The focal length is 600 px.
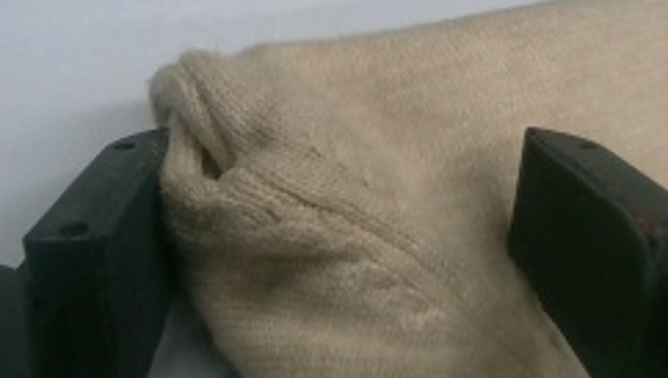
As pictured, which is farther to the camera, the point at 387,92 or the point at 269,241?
the point at 387,92

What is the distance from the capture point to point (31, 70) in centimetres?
13.4

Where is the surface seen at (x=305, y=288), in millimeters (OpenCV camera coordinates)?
(-5, 17, 103)

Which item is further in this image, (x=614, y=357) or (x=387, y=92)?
(x=387, y=92)

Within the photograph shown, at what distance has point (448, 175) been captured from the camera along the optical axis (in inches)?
5.18

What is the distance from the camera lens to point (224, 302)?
0.333ft

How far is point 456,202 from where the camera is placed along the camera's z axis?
12.8 cm

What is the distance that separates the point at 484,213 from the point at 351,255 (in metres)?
0.040

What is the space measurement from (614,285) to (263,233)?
5.4cm

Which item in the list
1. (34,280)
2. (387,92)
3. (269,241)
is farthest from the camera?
(387,92)

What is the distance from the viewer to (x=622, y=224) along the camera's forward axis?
8.4 cm

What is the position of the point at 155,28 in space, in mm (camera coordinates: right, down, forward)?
(-44, -39, 148)

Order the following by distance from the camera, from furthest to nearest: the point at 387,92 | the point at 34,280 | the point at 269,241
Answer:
1. the point at 387,92
2. the point at 269,241
3. the point at 34,280

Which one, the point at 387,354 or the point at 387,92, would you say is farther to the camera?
the point at 387,92

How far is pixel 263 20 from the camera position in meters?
0.159

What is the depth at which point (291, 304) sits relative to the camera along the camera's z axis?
10.3cm

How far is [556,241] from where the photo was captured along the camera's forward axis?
10.1 cm

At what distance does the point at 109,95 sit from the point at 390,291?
0.265 ft

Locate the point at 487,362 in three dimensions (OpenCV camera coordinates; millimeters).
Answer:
(28, 31, 107)

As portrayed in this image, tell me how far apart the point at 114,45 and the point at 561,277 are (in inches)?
4.38

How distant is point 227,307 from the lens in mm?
101

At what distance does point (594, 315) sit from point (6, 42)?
13.1 centimetres
